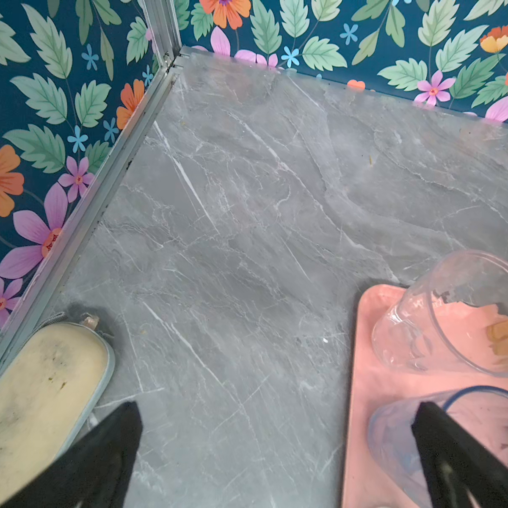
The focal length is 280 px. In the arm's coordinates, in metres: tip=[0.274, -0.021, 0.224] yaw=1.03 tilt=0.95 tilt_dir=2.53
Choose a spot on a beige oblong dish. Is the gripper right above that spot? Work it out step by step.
Beige oblong dish: pixel (24, 426)
Spot straight below the gripper: (263, 415)
Gap right in the image ≈ -0.191 m
Gap up in the image ≈ -0.006 m
Image right, in the arm's axes = (cos(yaw), sin(yaw)) = (cos(1.03), sin(1.03)) = (0.515, 0.857)
Image up, in the arm's axes = (-sin(yaw), cos(yaw)) = (-0.857, 0.515)
Move = gap right * image right + gap up * image up = -0.191 * (0.515, 0.857) + (-0.006) * (-0.857, 0.515) = (-0.093, -0.167) m
Goal = tip + move = (0.274, -0.021) + (-0.093, -0.167) = (0.181, -0.188) m
Length of the move = sqrt((-0.093)^2 + (-0.167)^2) = 0.191 m
Lined up (within 0.02 m)? 0.191 >= 0.02, so no
